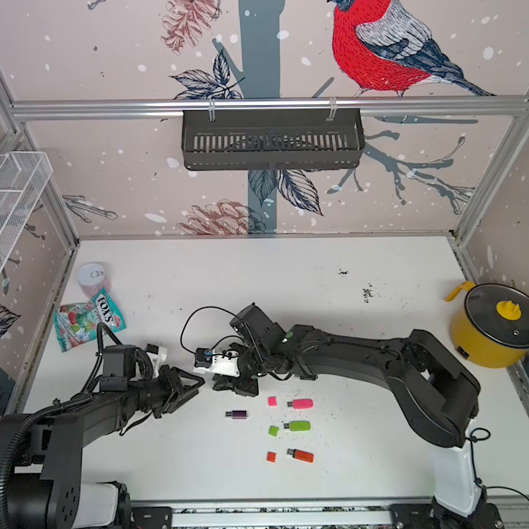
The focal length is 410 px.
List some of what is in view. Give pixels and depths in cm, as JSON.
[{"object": "red usb drive", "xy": [293, 452], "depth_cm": 83.3}, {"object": "black wire basket", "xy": [256, 138], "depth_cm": 108.1}, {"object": "pink can", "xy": [93, 278], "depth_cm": 107.5}, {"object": "yellow pot with black lid", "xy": [495, 325], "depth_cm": 92.5}]
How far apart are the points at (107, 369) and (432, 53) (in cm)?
93.7
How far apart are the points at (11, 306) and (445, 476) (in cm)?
96.3
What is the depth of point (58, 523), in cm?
42.7
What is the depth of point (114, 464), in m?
0.82
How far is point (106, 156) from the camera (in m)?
1.07
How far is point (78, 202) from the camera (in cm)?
117.7
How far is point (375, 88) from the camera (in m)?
0.95
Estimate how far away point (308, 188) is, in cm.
116.9
